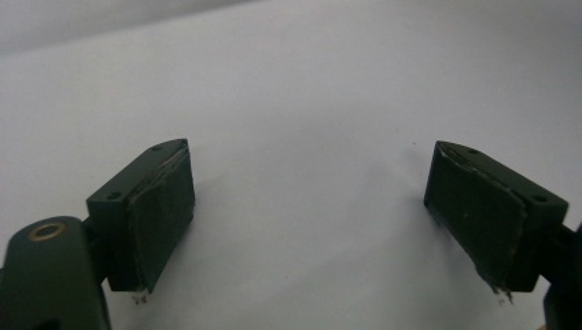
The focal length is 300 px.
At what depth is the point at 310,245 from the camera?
0.100 metres

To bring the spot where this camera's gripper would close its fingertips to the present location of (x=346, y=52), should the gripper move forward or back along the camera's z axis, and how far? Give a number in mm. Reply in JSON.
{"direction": "forward", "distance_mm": 41}

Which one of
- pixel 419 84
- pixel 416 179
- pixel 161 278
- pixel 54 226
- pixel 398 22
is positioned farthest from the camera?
pixel 398 22

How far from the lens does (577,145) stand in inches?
4.91

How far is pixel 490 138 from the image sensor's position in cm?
12.6

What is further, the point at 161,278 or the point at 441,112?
the point at 441,112

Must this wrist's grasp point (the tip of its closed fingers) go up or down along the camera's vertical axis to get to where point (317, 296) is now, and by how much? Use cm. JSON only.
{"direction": "down", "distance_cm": 3.3}

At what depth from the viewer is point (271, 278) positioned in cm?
9.4

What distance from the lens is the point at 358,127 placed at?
0.128 m

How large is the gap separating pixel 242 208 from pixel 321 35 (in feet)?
0.356

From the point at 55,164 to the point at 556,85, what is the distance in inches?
8.91

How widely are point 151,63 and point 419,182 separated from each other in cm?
13.5

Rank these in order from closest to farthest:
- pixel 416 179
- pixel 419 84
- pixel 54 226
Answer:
pixel 54 226 → pixel 416 179 → pixel 419 84

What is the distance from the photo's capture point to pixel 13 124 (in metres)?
0.125

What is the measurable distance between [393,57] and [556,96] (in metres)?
0.078

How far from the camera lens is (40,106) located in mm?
131

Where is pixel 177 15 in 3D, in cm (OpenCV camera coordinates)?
(-6.5, -8.6, 17.0)

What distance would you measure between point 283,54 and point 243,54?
2.0 centimetres

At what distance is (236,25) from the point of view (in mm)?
166

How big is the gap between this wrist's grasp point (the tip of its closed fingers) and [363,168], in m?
0.020

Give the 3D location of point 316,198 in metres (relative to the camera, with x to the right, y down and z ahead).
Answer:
(0.009, 0.012, 0.109)

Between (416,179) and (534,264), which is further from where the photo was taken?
(416,179)

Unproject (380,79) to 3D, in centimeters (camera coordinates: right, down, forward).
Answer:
(4.4, -4.2, 14.4)

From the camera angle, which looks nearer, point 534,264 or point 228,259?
point 534,264

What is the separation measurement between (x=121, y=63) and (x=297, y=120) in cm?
9.4

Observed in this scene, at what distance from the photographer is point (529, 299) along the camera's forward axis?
8.2cm

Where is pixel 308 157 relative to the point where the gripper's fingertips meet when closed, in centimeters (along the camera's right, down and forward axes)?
(-0.3, -1.1, 0.5)
